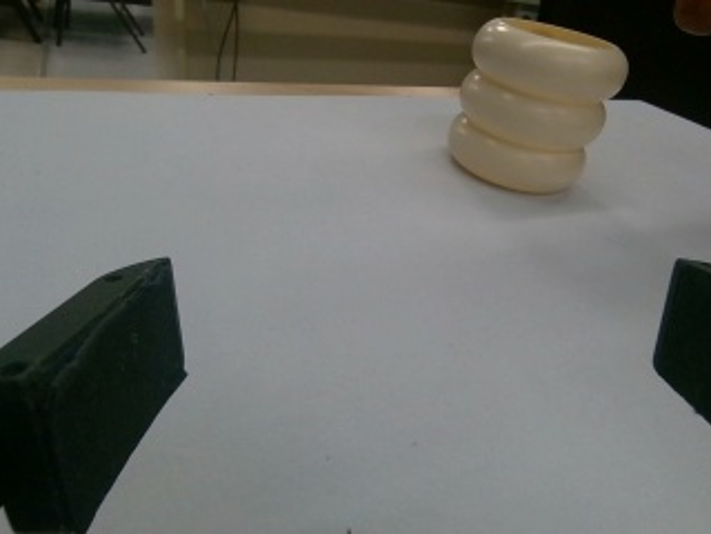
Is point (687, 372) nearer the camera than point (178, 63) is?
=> Yep
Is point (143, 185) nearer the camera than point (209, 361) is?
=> Nope
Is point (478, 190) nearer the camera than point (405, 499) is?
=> Nope
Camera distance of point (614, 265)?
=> 28.2 cm
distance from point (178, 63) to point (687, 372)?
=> 165.9 cm
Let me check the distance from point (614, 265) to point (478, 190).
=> 10.1 cm
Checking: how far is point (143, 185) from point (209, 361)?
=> 13.8 cm
